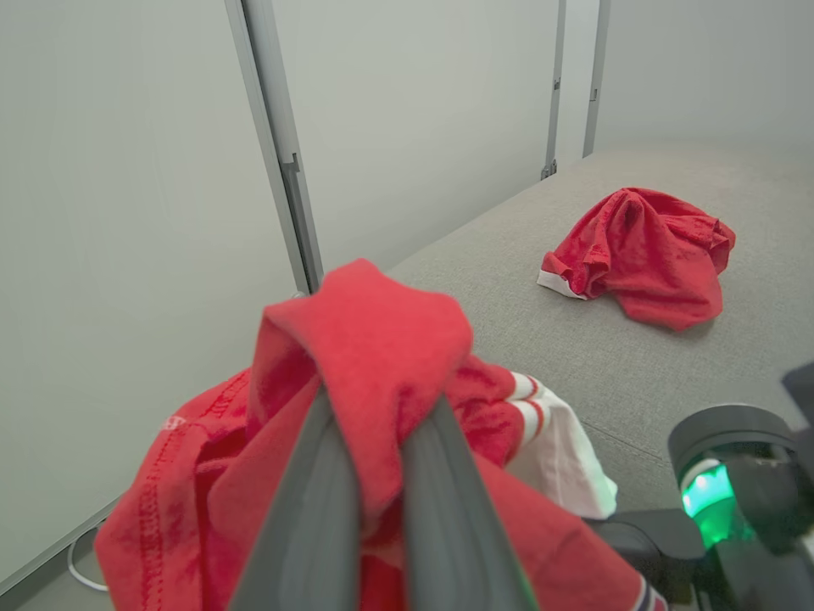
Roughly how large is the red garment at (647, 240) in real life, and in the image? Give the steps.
Real size ≈ 13.9 cm
Endpoints: (624, 309), (664, 193)
Apparent size = √((664 − 624)² + (309 − 193)²) = 123 px
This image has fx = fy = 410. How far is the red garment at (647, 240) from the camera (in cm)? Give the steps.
Depth = focal length × real size ÷ apparent size = 410 × 13.9 ÷ 123 = 46.3 cm
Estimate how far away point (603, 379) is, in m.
0.392
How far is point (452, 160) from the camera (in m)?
1.087
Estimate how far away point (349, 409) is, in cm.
6.8
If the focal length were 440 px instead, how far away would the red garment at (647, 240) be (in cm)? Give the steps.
Depth = focal length × real size ÷ apparent size = 440 × 13.9 ÷ 123 = 49.7 cm
